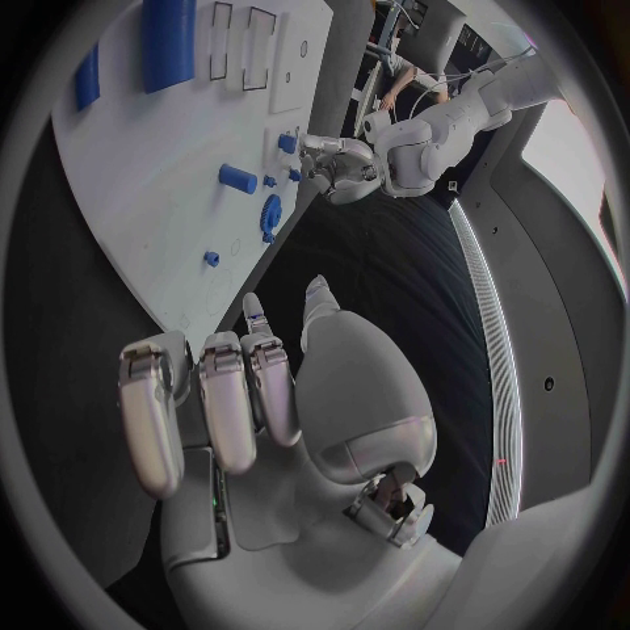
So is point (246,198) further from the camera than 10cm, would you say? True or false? true
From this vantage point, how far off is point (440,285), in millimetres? 1132mm
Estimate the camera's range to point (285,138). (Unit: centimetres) 20.8cm
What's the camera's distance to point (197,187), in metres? 0.120m
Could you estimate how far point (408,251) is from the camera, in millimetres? 1183mm
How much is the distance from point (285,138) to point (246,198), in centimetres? 9.6cm
